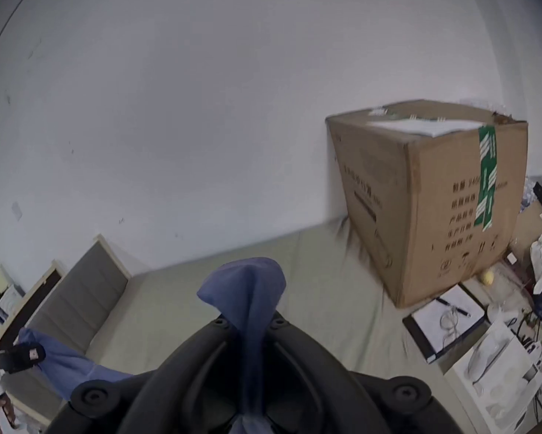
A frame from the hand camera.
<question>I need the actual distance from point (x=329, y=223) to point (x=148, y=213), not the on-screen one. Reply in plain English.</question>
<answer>It comes to 99.7 cm.</answer>
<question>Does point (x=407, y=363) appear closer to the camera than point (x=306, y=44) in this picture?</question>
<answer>yes</answer>
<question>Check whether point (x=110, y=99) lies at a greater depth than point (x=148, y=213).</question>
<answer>no</answer>
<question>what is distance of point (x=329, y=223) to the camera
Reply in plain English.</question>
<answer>The depth is 106.0 cm.</answer>
